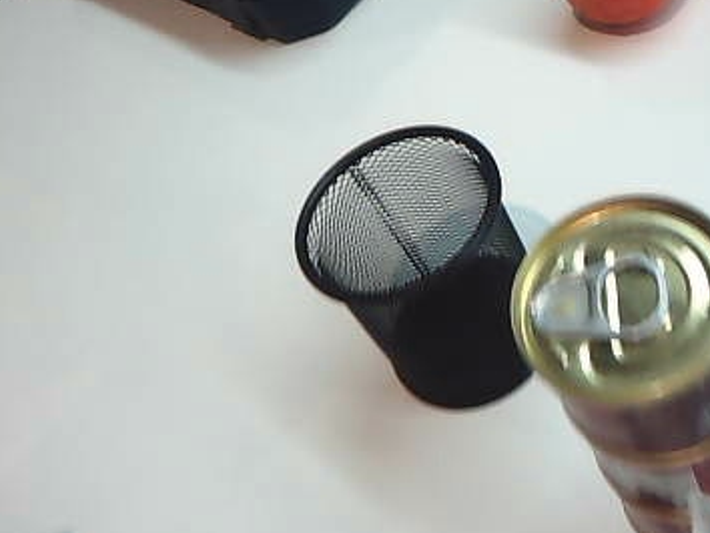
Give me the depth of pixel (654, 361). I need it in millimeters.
198
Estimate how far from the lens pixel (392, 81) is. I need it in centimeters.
58.1
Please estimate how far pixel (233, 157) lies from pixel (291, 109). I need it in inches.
2.0
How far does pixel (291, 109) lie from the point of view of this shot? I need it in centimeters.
61.1
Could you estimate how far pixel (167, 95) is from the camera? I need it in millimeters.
686
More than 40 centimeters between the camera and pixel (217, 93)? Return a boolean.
True
